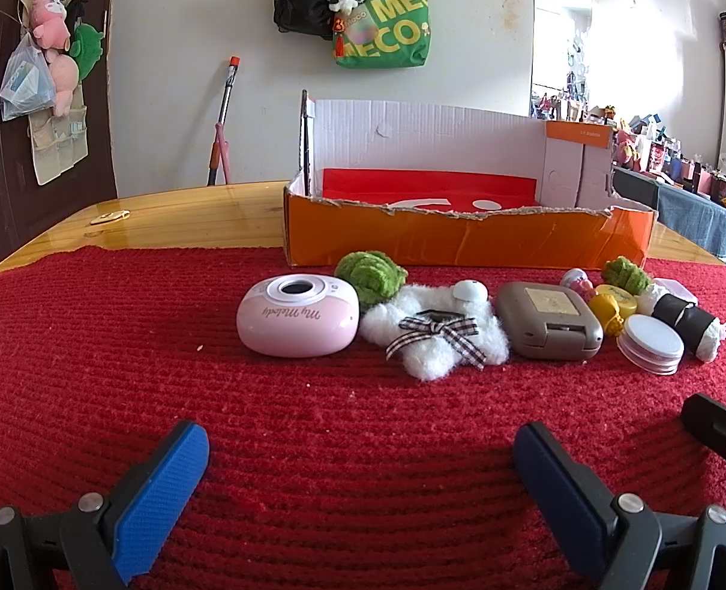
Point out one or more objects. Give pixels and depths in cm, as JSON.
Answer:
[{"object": "orange cardboard box", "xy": [468, 240], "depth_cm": 21.3}, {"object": "red knitted cloth", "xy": [120, 384], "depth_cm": 12.8}, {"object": "grey-brown plastic case", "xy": [549, 321], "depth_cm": 14.4}]

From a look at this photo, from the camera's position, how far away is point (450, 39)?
112.6 centimetres

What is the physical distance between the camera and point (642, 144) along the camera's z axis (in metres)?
1.066

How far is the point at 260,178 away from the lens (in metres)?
1.375

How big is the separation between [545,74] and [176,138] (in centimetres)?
152.4

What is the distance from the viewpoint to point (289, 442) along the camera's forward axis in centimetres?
11.0

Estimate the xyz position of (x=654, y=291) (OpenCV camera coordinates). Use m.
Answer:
(0.177, -0.006, 0.172)

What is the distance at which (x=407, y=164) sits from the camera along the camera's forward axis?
0.398 m

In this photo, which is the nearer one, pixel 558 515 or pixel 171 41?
pixel 558 515

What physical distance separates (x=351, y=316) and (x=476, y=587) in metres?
0.107

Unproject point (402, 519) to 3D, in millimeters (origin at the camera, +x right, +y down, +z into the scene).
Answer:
(11, 61, 86)

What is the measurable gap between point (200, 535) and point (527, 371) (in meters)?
0.135

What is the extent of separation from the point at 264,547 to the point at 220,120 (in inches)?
55.12

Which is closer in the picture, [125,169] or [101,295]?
[101,295]

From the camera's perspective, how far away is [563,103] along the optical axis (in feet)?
4.032

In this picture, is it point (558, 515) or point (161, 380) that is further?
point (161, 380)

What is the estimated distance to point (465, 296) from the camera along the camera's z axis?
0.164 metres

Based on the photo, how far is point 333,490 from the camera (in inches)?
3.74
